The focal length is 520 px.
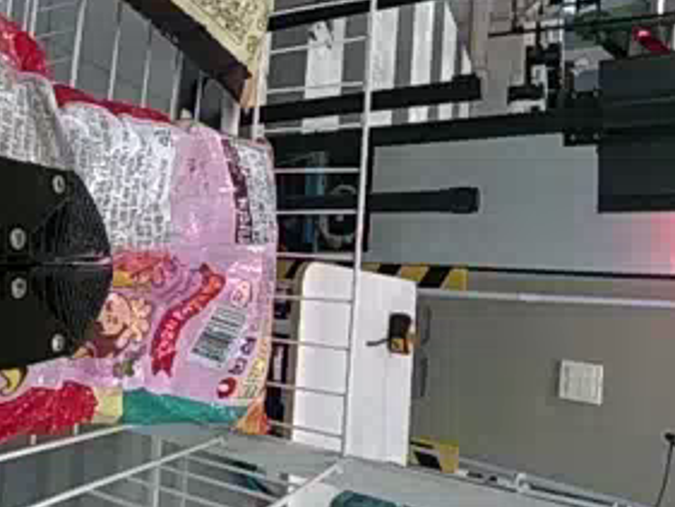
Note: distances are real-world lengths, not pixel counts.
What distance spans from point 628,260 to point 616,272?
48 mm

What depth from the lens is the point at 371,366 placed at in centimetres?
97.8

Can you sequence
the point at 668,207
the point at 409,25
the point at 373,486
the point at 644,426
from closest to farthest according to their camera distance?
the point at 373,486 → the point at 668,207 → the point at 644,426 → the point at 409,25

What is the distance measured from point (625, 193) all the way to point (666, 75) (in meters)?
0.24

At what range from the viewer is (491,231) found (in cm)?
180.4

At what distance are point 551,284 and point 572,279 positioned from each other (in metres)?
0.07

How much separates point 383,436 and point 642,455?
1019 millimetres

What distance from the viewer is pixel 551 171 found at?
1.75 meters

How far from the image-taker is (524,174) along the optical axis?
177.6cm

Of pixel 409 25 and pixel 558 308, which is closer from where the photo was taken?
pixel 558 308

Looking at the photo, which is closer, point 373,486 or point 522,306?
point 373,486

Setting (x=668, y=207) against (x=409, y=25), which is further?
(x=409, y=25)

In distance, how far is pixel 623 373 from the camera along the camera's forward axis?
167.5cm

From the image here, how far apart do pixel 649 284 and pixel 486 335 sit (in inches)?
20.01

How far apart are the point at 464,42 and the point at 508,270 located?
4781 millimetres

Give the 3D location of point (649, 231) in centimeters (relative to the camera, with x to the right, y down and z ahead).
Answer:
(91.5, -6.3, 163.6)

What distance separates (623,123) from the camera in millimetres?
1076

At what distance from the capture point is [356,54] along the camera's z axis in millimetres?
2807

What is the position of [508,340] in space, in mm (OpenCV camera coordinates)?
(566, 292, 1817)

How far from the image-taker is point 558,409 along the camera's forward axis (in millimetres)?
1731

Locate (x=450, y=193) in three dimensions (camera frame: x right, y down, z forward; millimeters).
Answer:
(300, -162, 1455)

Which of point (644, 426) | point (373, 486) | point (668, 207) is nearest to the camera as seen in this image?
point (373, 486)

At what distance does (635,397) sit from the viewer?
1.65m
